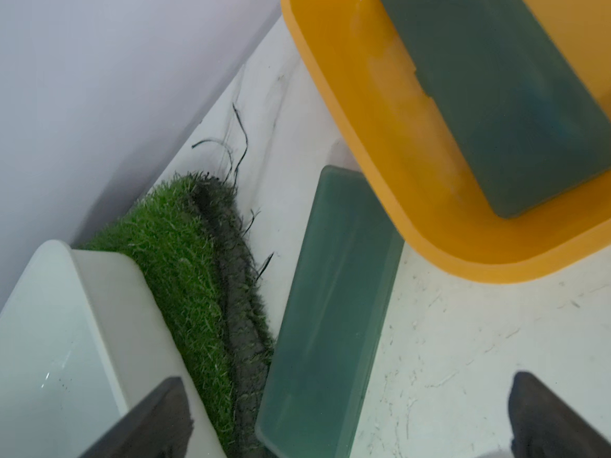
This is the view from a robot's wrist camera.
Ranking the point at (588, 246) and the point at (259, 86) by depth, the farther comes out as the point at (259, 86).
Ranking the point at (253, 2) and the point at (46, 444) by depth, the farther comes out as the point at (46, 444).
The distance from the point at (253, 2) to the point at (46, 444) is 484 millimeters.
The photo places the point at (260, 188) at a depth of 331 millimeters.
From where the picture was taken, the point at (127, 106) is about 366 millimeters away.
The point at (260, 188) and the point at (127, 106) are 161 millimeters apart.
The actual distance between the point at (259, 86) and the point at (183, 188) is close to 115 millimeters.
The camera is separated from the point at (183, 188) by 327 millimeters.
